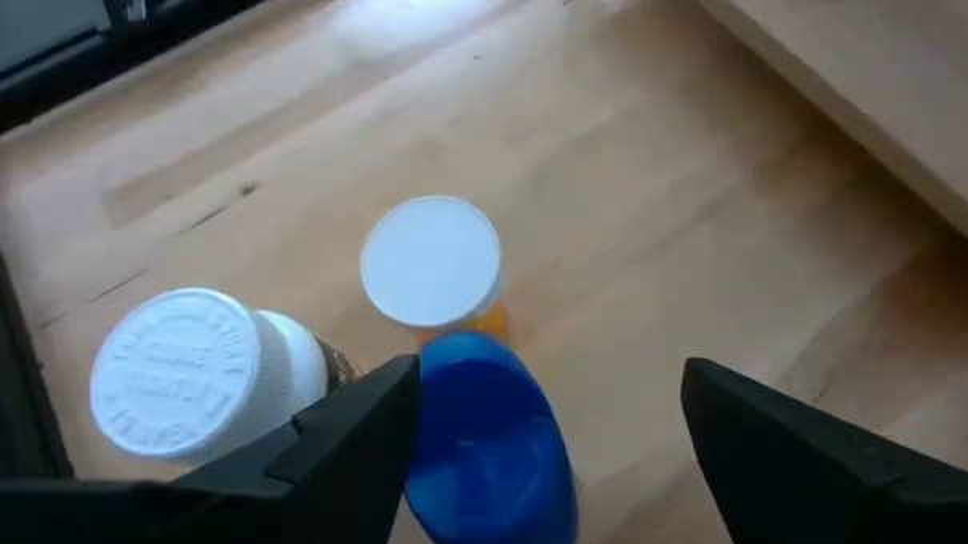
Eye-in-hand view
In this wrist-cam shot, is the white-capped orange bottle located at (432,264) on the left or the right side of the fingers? Left.
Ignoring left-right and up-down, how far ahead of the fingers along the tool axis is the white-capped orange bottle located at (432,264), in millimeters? 60 millimeters.
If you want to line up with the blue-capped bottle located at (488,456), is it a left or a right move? Left.
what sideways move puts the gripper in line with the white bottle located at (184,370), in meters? Left by 0.092 meters.
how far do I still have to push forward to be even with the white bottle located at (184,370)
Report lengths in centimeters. 1.5 centimeters.
